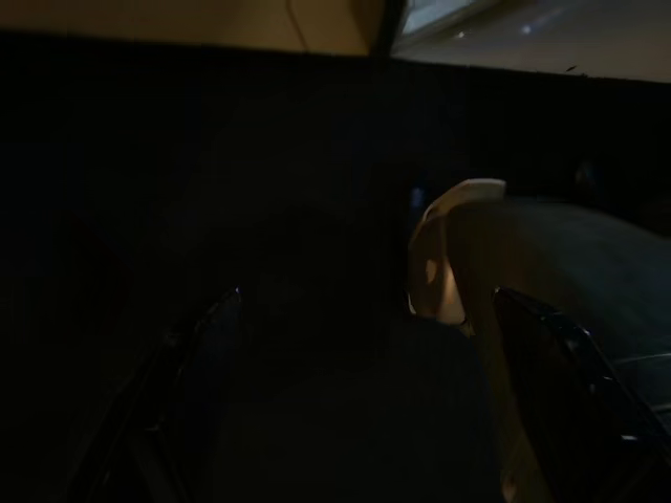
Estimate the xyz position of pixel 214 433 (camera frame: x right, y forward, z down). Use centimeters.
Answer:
(-2.6, 8.7, 3.7)

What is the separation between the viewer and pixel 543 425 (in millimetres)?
86

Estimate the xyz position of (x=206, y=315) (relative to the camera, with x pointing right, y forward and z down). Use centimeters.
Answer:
(-2.8, 8.9, 1.3)

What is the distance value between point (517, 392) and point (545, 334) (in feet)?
0.071

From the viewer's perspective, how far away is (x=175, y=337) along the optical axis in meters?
0.082

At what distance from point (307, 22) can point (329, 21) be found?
0.036 metres

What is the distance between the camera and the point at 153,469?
0.226 feet

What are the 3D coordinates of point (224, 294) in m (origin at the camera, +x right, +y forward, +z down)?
(-0.028, 0.103, 0.010)

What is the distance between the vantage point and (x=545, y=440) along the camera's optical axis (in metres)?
0.085

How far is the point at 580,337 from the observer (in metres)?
0.083

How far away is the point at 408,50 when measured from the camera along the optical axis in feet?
2.137

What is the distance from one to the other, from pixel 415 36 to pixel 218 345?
673 millimetres

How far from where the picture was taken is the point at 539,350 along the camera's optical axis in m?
0.089

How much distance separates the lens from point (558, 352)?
0.081 metres

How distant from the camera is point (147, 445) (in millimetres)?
67
